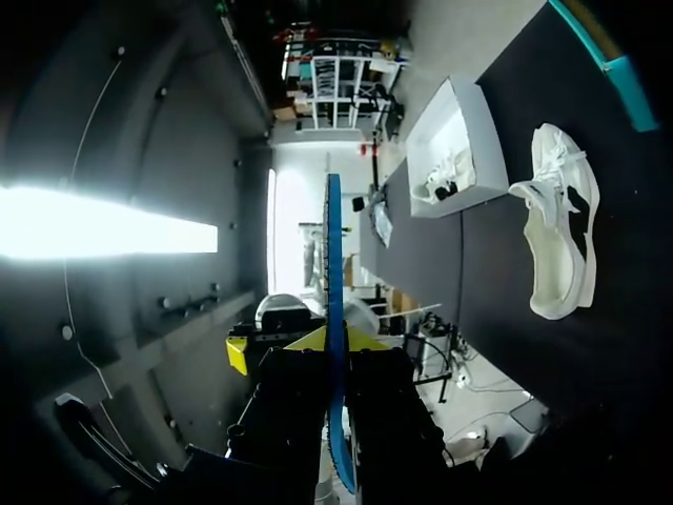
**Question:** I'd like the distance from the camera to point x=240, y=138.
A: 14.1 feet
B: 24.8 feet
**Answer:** A

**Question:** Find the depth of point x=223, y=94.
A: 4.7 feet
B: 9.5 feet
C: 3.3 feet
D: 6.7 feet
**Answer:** B

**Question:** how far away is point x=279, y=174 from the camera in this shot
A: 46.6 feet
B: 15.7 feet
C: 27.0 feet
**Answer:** B

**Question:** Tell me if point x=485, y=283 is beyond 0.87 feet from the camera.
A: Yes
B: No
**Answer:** A

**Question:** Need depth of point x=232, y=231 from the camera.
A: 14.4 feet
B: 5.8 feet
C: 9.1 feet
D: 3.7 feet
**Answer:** A

